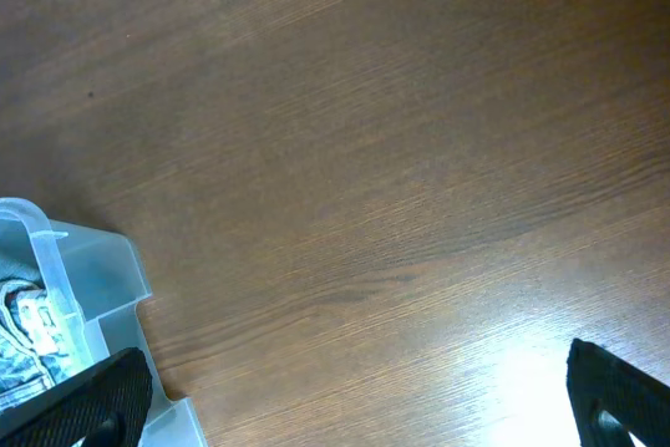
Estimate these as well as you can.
(1) Is it a move to the right to line the TCP up with the container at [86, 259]?
Solution: No
(2) How far does the hand have to reach forward to get level with the container, in cm? Number only.
Solution: 18.5
